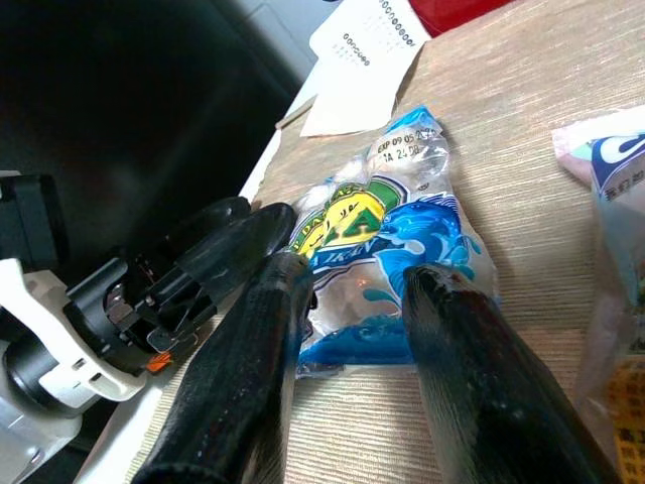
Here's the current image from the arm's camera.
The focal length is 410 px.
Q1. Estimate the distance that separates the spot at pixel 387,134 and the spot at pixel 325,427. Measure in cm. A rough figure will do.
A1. The real-world distance between the spot at pixel 387,134 and the spot at pixel 325,427 is approximately 13 centimeters.

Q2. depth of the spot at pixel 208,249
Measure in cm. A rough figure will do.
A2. In camera coordinates, the spot at pixel 208,249 has a depth of 18 centimeters.

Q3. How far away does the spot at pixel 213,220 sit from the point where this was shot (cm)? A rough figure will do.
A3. The range from the camera to the spot at pixel 213,220 is 26 centimeters.

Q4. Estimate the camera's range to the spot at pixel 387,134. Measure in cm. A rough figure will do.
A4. The z-distance from the camera to the spot at pixel 387,134 is 19 centimeters.

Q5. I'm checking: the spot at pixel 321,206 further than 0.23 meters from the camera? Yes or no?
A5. no

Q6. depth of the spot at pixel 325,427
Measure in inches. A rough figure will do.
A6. The depth of the spot at pixel 325,427 is 5 inches.

